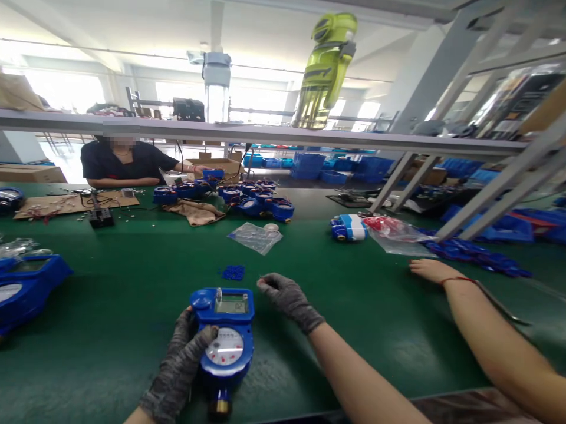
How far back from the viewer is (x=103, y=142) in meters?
0.834

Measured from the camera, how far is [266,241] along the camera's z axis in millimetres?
664

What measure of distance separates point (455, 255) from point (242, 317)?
91.3 cm

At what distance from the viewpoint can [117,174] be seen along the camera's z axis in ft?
3.119

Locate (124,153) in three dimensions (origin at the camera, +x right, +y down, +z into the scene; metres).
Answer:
(-0.979, -0.489, 0.933)

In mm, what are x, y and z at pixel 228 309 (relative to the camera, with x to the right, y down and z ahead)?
(-94, 225, 307)

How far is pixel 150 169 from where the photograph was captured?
1081 mm

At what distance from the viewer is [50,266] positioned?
28.0 cm

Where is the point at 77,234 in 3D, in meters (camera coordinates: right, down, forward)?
(-0.783, 0.119, 0.530)

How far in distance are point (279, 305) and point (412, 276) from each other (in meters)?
0.556

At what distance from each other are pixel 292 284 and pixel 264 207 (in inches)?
20.69

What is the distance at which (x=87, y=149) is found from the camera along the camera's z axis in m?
0.813

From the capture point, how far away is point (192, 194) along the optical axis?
934 millimetres

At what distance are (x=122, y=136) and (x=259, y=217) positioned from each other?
1040mm

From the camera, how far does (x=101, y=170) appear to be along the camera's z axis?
34.56 inches

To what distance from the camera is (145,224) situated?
2.152 feet
